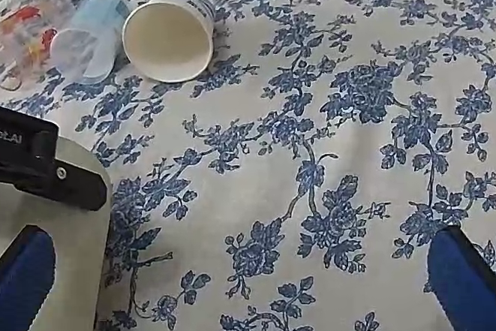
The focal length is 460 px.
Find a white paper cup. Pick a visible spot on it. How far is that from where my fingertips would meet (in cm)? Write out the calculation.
Where the fingertips would meet: at (245, 230), depth: about 12.9 cm
White paper cup: at (166, 32), depth: about 35.3 cm
Forward = object depth - fingertip depth = 35.3 - 12.9 = 22.4 cm
Right of the fingertips: about -5.9 cm
Down from the fingertips: about -9.1 cm
Straight-line distance = sqrt(forward^2 + right^2 + down^2) = sqrt(22.4^2 + (-5.9)^2 + (-9.1)^2) = 24.9 cm
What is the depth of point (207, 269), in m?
0.23
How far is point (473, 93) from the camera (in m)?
0.29
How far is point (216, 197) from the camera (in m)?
0.27
